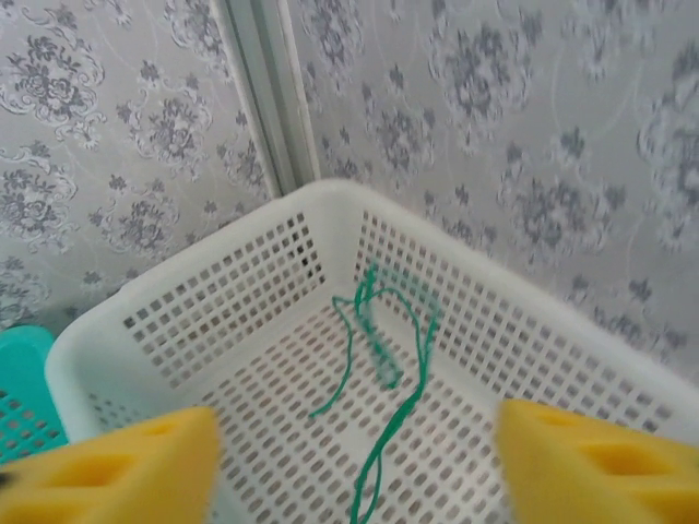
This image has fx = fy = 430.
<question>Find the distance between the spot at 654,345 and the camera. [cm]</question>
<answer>23 cm</answer>
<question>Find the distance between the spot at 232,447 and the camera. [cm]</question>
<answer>32 cm</answer>
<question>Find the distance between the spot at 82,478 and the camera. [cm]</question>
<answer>7 cm</answer>
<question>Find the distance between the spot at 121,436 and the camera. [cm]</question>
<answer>8 cm</answer>
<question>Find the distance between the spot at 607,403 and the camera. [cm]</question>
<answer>26 cm</answer>
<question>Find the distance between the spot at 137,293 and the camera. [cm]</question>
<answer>30 cm</answer>
